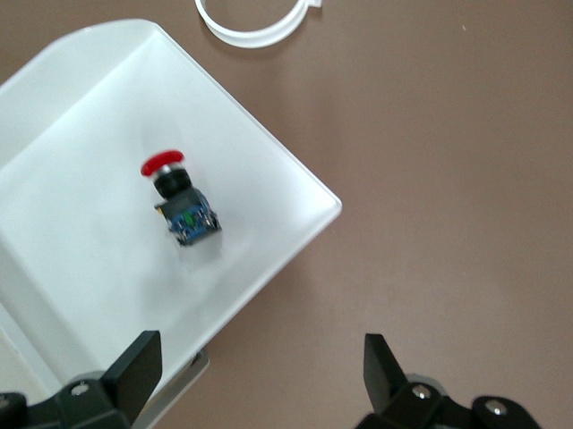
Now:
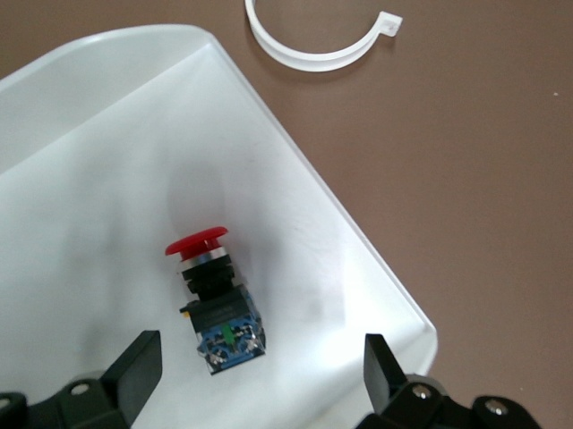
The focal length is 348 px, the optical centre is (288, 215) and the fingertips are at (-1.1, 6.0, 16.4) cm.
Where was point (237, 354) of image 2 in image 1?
[196, 230]
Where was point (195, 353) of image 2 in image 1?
[168, 233]
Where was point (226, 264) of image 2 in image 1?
[182, 173]
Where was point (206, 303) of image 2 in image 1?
[170, 200]
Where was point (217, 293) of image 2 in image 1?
[177, 192]
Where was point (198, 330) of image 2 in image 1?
[167, 218]
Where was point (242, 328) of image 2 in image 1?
[197, 212]
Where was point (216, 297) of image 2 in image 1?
[177, 194]
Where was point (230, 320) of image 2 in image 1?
[188, 208]
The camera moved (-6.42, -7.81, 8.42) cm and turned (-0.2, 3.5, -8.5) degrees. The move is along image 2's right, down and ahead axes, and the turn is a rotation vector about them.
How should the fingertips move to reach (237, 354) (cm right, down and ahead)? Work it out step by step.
Match in image 1: (196, 230)
Lens distortion: small
Without the rotation = (196, 230) rotated by (0.2, -3.5, 8.5) degrees = (172, 213)
Disparity in y = 213 − 354 = -141 px
Pixels from centre = 213 − 215 = -2 px
Depth = (focal length × move down − pixels from centre × move ahead) / disparity = (348 × (-7.81) − (-2) × 8.42) / (-141) = (-2717.88 − (-16.84)) / (-141) = -2701.04 / (-141) = 19.2 cm
Right of the camera = (x − centre x) × depth / focal length = (237 − 288) × 19.2 / 348 = -2.8 cm
Down from the camera = (y − centre y) × depth / focal length = (354 − 215) × 19.2 / 348 = 7.7 cm
From the fingertips = (right, down, depth) − fingertips = (-2.8, 7.7, 19.2) − (-1.1, 6.0, 16.4) = (-1.7, 1.7, 2.8) cm
Between the fingers? no
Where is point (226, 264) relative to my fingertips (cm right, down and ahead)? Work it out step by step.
Match in image 1: (182, 173)
Lens distortion: small
Without the rotation = (182, 173) rotated by (0.2, -3.5, 8.5) degrees = (166, 154)
Disparity in y = 154 − 264 = -110 px
Pixels from centre = 154 − 215 = -61 px
Depth = (focal length × move down − pixels from centre × move ahead) / disparity = (348 × (-7.81) − (-61) × 8.42) / (-110) = (-2717.88 − (-513.62)) / (-110) = -2204.26 / (-110) = 20.0 cm
Right of the camera = (x − centre x) × depth / focal length = (226 − 288) × 20.0 / 348 = -3.6 cm
Down from the camera = (y − centre y) × depth / focal length = (264 − 215) × 20.0 / 348 = 2.8 cm
From the fingertips = (right, down, depth) − fingertips = (-3.6, 2.8, 20.0) − (-1.1, 6.0, 16.4) = (-2.5, -3.2, 3.6) cm
Between the fingers? no
